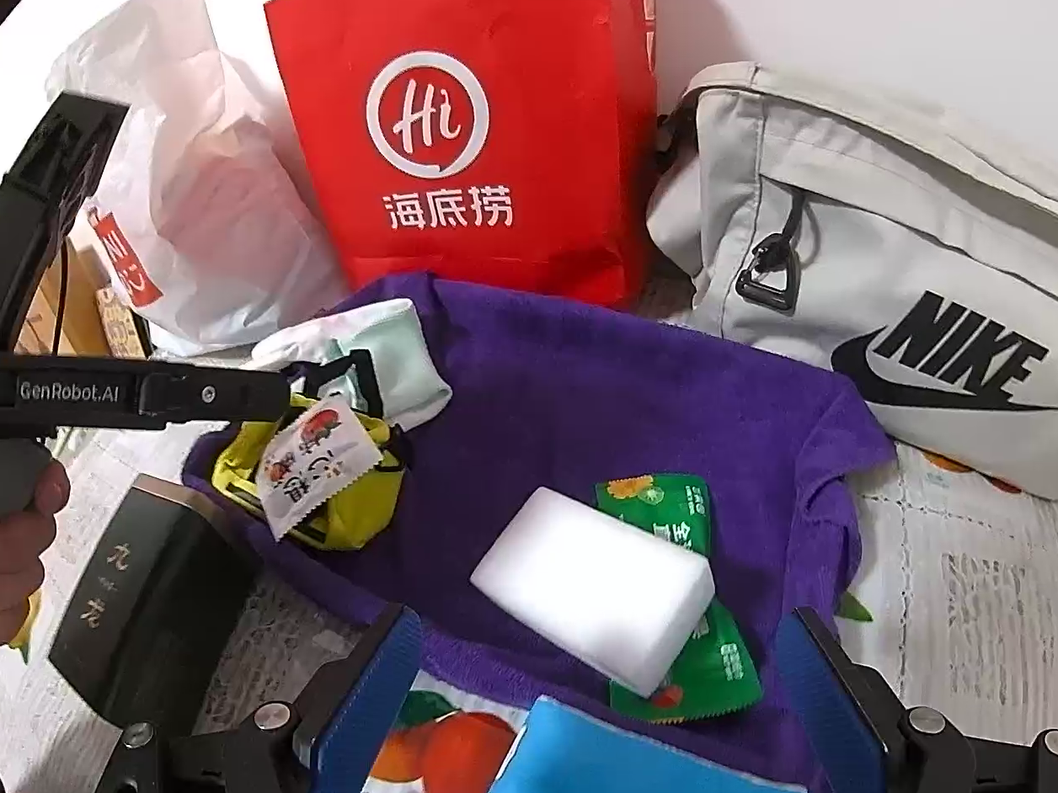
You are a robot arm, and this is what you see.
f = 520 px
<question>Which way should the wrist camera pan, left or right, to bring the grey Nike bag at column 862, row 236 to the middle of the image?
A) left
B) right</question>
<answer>B</answer>
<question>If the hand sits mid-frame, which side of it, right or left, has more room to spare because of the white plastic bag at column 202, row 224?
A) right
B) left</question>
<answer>A</answer>
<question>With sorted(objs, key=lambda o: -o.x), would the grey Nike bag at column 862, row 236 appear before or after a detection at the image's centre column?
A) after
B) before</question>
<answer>B</answer>
